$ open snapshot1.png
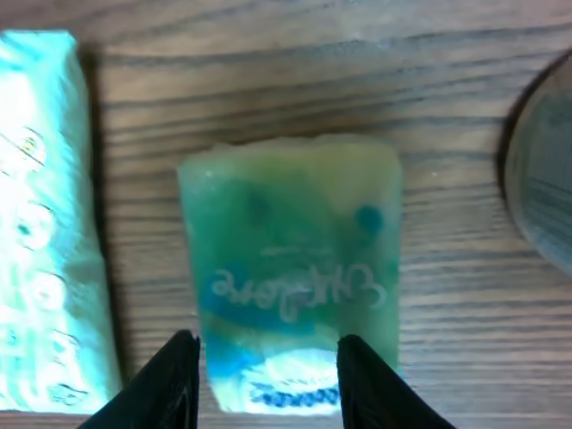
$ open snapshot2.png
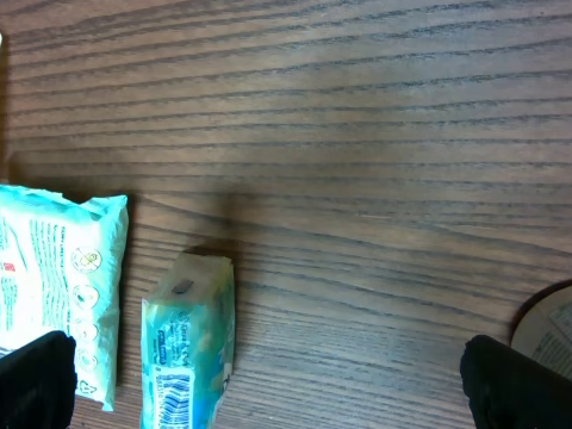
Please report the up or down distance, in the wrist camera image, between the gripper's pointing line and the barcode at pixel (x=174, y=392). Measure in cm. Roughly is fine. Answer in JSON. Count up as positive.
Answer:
{"up_cm": -5}
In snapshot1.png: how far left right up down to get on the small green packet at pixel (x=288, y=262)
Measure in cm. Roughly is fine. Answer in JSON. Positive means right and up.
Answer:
{"right_cm": 0, "up_cm": 2}
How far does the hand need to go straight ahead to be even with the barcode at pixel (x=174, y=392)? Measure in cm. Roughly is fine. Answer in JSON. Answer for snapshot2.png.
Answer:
{"answer_cm": 3}
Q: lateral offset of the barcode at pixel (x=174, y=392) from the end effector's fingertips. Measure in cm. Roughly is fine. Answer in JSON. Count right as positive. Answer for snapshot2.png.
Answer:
{"right_cm": -4}
